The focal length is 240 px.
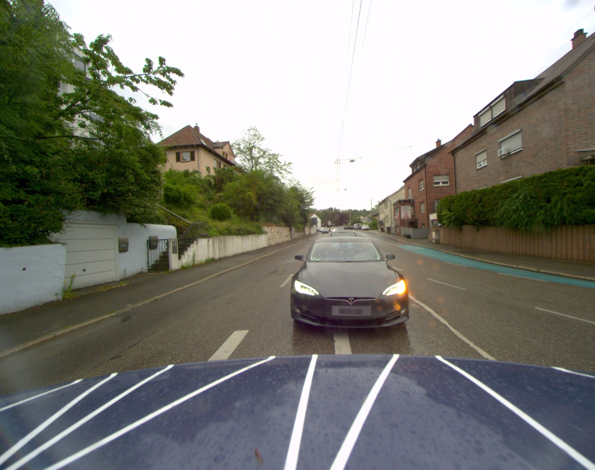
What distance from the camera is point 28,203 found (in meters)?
5.98

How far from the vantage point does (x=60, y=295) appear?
677cm

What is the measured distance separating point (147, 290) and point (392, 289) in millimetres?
7995

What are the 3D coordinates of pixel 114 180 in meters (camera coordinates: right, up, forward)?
(-6.52, 1.96, 9.20)

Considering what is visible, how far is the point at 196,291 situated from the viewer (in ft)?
26.8

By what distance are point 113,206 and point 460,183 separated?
24.4m

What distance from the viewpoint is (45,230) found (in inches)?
250

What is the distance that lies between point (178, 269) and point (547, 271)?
1535cm

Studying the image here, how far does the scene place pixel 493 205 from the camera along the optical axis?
12352 mm

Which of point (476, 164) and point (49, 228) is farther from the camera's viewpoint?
point (476, 164)

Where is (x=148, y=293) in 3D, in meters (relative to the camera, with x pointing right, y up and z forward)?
(-4.61, -1.83, 7.93)

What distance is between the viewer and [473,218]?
1411cm

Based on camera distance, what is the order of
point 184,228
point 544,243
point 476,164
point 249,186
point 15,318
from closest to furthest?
point 15,318
point 544,243
point 184,228
point 476,164
point 249,186

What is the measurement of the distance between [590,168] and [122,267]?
1903cm

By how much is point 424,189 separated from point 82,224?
30571 mm

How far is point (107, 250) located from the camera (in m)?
9.42

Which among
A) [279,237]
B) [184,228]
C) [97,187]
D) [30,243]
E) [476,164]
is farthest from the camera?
[279,237]

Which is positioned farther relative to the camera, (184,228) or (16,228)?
(184,228)

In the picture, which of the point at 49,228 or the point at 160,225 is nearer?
the point at 49,228

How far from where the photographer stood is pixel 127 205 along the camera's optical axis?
933 centimetres

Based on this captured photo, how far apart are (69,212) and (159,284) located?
3.51 m

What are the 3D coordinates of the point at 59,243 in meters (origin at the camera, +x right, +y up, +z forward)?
(-7.17, -0.27, 7.91)

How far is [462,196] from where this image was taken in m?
15.0
